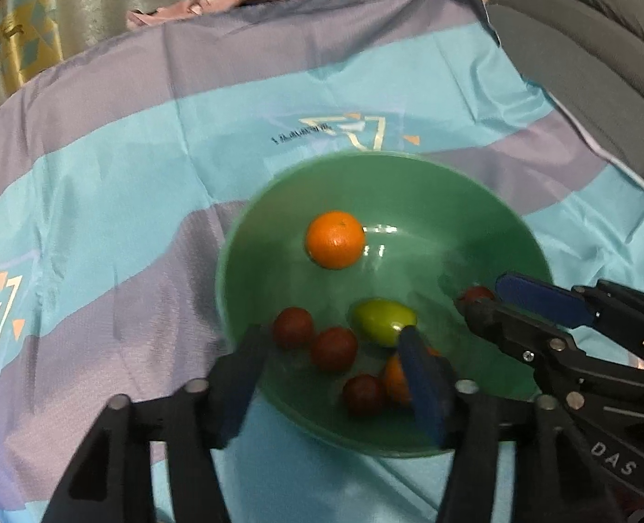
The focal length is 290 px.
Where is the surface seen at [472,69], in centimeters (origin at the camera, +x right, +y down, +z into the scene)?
(27.9, -36.3, 38.8)

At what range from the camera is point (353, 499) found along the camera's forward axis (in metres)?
0.112

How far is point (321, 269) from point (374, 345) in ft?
0.242

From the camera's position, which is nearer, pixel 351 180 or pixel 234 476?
pixel 234 476

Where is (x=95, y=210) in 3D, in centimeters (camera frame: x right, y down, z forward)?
(-27.1, -5.9, 25.3)

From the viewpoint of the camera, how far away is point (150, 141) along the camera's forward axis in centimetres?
30.2

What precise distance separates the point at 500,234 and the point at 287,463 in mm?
212

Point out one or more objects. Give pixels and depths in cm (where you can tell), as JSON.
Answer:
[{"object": "small red fruit", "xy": [475, 294]}, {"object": "green bowl", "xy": [473, 197], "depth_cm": 19.4}, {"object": "grey sofa", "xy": [612, 73]}, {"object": "green fruit", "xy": [383, 322], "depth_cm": 17.8}]

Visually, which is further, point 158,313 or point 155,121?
point 155,121

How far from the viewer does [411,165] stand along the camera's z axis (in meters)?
0.206

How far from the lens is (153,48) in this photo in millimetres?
267

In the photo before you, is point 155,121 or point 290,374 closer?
point 290,374

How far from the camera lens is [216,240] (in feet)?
0.711

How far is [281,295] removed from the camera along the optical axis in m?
0.204

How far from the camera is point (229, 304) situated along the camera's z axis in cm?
13.3

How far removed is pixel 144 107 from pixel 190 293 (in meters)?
0.300

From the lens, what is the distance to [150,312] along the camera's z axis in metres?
0.175

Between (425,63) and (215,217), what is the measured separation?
45.2 cm
